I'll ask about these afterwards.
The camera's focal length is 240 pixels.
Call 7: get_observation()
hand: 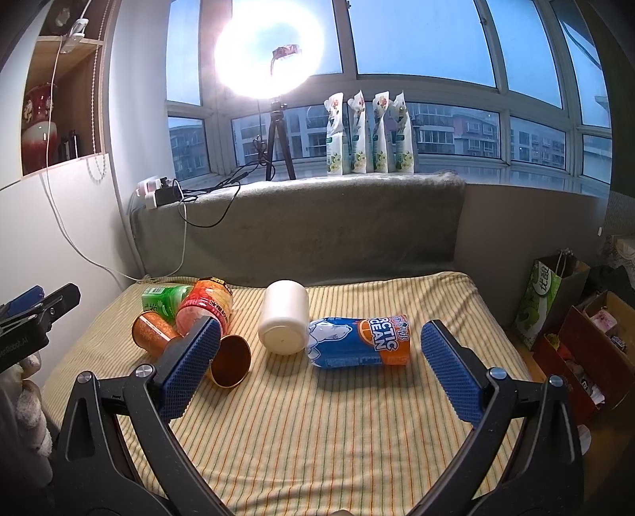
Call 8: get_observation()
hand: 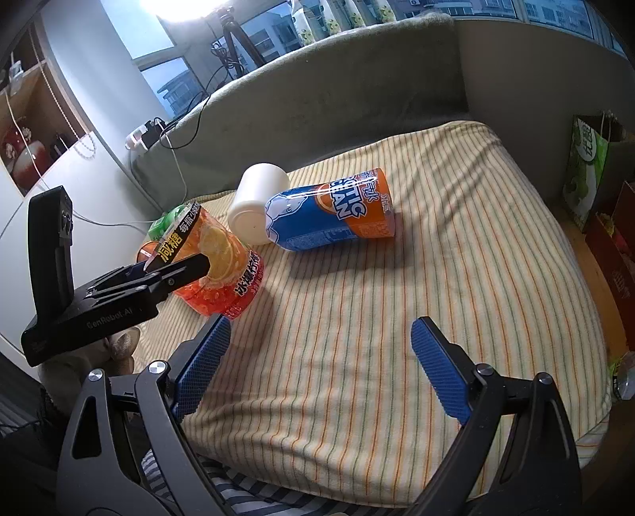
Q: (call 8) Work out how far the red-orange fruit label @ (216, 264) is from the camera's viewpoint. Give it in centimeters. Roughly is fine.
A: The image puts the red-orange fruit label @ (216, 264) at a depth of 18cm.
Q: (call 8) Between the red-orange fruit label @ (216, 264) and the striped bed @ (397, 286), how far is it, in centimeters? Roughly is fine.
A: The straight-line distance between the striped bed @ (397, 286) and the red-orange fruit label @ (216, 264) is 14cm.
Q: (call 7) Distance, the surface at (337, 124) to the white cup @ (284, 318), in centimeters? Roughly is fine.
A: From the surface at (337, 124) to the white cup @ (284, 318) it is 48cm.
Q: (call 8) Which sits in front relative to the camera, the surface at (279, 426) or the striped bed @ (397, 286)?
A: Depth-wise, of the surface at (279, 426) and the striped bed @ (397, 286), the nearer is the surface at (279, 426).
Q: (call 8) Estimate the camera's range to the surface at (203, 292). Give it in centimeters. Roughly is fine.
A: The image puts the surface at (203, 292) at a depth of 18cm.
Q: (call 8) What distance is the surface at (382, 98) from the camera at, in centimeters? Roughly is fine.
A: Looking through the camera, the surface at (382, 98) is about 34cm away.
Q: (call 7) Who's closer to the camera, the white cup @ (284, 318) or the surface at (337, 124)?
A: Comparing the white cup @ (284, 318) with the surface at (337, 124), the nearer to the camera is the white cup @ (284, 318).
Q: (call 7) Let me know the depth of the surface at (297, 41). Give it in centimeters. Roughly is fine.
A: The range from the camera to the surface at (297, 41) is 49cm.
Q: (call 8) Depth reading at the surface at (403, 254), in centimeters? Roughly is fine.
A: The surface at (403, 254) is at a depth of 20cm.
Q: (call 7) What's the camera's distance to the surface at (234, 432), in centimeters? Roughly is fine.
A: The range from the camera to the surface at (234, 432) is 20cm.
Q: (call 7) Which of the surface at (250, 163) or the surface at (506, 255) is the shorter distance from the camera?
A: Weighing the surface at (250, 163) against the surface at (506, 255) for camera distance, the nearer is the surface at (506, 255).
